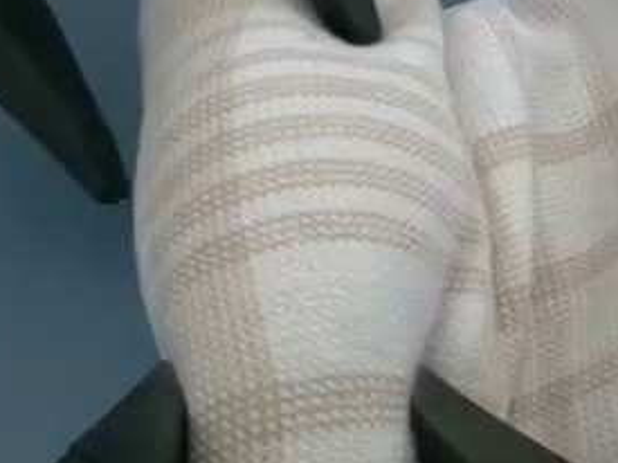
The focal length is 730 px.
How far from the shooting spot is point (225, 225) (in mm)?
101

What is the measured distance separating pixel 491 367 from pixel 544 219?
0.034 m

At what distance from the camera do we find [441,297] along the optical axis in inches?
4.57

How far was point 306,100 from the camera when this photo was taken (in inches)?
4.46

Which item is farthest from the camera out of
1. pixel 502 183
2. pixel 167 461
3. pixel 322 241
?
pixel 502 183

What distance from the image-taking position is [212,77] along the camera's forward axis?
0.380 feet

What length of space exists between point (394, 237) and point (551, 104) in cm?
6.8

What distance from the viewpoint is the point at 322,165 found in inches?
4.20

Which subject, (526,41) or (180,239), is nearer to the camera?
(180,239)

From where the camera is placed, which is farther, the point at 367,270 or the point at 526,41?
the point at 526,41

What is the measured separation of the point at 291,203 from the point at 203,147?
17mm

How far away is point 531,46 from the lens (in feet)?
0.528

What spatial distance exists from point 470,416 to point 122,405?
4.1 centimetres

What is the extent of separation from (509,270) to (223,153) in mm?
61

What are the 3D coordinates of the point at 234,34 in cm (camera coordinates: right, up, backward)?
(-1.2, 3.2, -12.1)

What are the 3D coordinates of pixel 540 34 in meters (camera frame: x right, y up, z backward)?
(0.048, 0.042, -0.163)

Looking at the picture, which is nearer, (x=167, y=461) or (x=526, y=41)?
(x=167, y=461)

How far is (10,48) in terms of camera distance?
0.407 feet

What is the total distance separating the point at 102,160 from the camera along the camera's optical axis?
0.415ft

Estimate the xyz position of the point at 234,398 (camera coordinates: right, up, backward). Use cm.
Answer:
(-0.9, -2.0, -8.6)

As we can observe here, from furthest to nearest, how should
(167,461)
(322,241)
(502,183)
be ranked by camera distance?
(502,183), (322,241), (167,461)

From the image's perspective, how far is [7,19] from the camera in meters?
0.125

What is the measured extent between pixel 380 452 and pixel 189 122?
0.188 feet
